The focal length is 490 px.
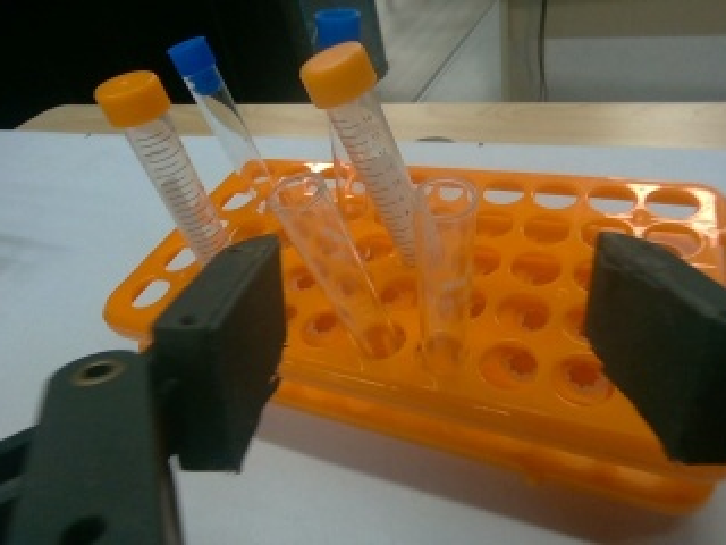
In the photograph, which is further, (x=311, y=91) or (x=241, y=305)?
(x=311, y=91)

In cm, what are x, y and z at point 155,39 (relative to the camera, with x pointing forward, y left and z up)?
(126.1, 51.3, 57.9)

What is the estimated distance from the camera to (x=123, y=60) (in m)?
1.242

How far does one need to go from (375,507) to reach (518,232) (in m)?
0.119

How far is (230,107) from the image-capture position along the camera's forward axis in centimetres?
22.2

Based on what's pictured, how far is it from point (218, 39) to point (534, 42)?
876 millimetres

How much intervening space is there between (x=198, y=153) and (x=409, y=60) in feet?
7.089

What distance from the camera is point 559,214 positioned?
0.200 metres

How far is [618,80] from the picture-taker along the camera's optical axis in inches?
54.35

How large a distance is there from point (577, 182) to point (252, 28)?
140.2 cm

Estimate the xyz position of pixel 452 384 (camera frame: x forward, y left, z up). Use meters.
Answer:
(0.155, -0.029, -0.036)

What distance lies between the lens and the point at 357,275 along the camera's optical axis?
0.146 meters

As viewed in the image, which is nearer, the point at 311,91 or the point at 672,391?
the point at 672,391

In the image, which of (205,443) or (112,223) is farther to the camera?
(112,223)

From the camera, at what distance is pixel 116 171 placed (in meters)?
0.439

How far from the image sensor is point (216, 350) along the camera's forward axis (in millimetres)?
75

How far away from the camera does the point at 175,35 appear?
1.283 meters

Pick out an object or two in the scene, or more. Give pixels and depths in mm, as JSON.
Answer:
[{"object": "blue-capped tubes", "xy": [203, 85], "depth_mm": 213}, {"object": "orange-capped tube", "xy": [368, 148], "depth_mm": 161}]
